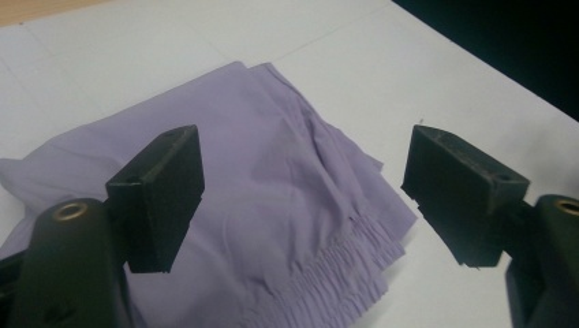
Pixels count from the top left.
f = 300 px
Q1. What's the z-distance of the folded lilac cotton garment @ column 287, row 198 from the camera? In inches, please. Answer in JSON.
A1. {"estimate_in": 7.4}

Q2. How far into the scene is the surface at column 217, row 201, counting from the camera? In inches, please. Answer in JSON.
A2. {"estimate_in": 7.3}

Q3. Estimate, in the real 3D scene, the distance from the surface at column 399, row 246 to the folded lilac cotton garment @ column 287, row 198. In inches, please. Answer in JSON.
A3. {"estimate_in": 3.1}

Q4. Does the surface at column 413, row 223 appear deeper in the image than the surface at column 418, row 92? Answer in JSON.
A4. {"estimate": false}

